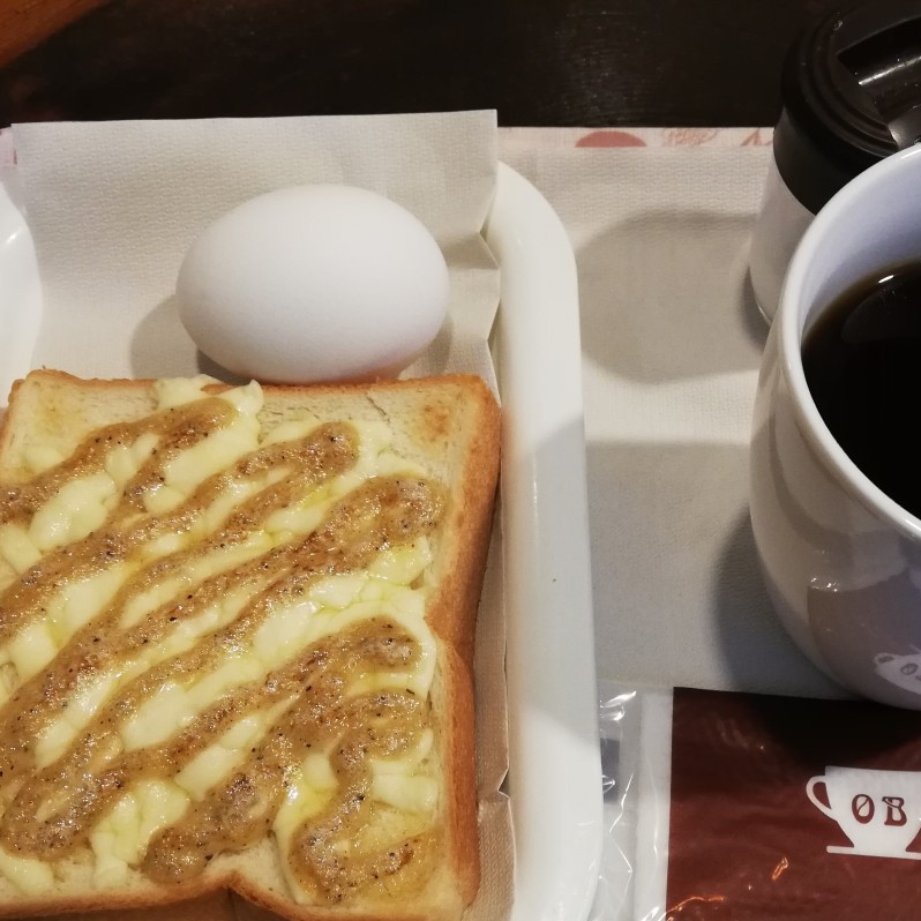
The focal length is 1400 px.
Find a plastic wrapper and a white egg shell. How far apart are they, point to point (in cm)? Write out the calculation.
Plastic wrapper: at (858, 831), depth ≈ 29.3 cm
White egg shell: at (313, 286), depth ≈ 31.4 cm
Offset in the image plane ≈ 16.8 cm
Depth offset = 31.4 - 29.3 = 2.1 cm
Total distance = sqrt(offset in the image plane^2 + depth offset^2) = sqrt(16.8^2 + 2.1^2) = 16.9 cm
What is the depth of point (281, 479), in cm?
30.7
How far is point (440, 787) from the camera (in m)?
0.283
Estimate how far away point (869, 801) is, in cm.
29.5
